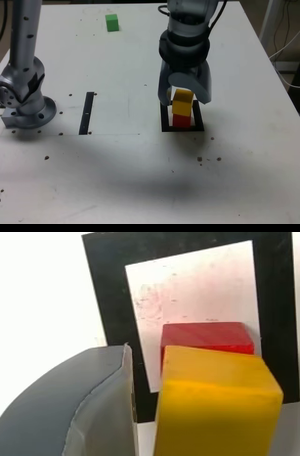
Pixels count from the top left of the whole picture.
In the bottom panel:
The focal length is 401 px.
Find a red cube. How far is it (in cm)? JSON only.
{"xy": [206, 334], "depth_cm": 18.6}
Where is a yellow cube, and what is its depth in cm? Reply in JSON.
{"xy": [216, 416], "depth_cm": 13.6}
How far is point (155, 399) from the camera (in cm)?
22.6
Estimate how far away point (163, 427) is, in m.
0.139
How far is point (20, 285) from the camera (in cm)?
20.7
